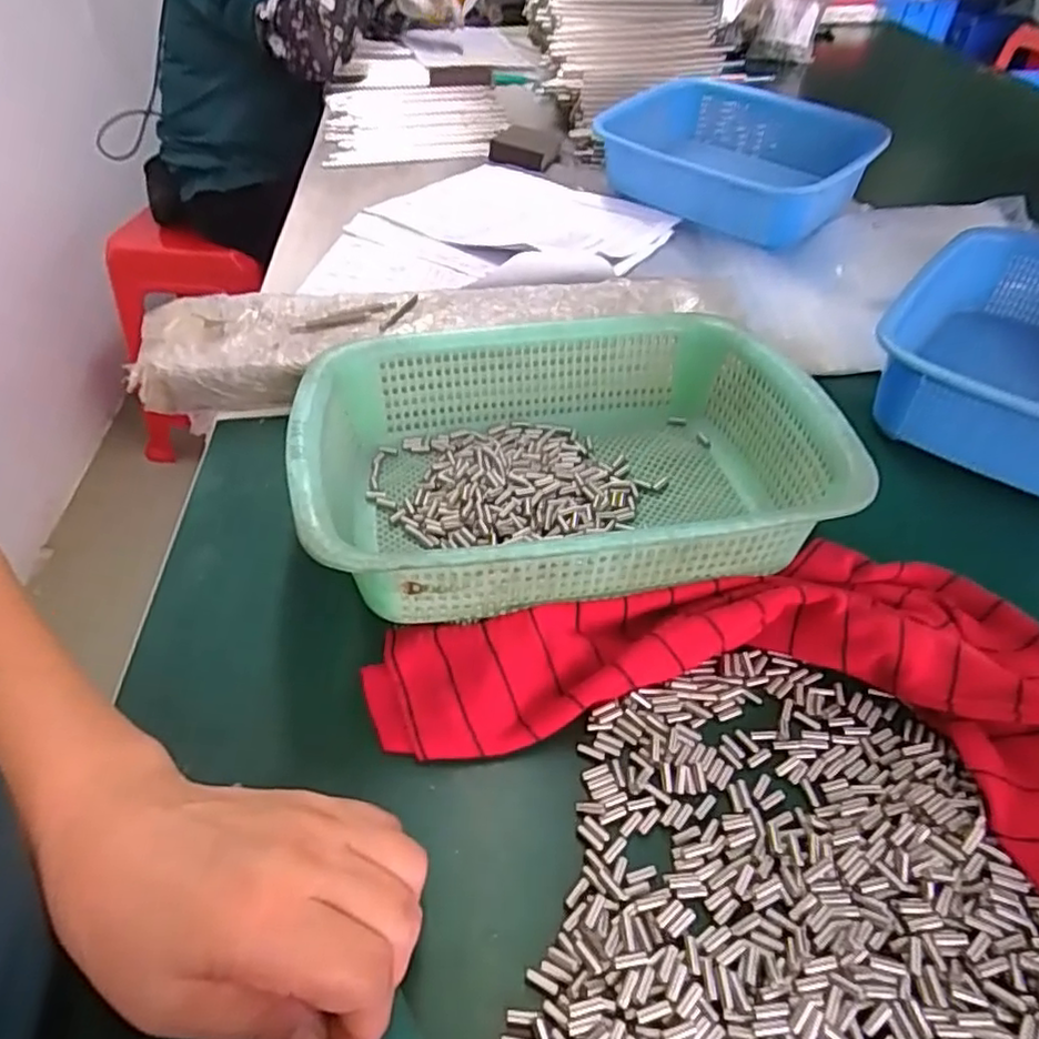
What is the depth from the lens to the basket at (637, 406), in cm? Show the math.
Edge pixels: (287, 494), (864, 444)
Physical span across the view: about 34.7 cm
Span in the image = sqrt((864 - 287)^2 + (494 - 444)^2) = 579 px
Focal length: about 720 px
Depth = focal length * physical span / span in the image = 720 * 34.7 / 579 = 43.2 cm
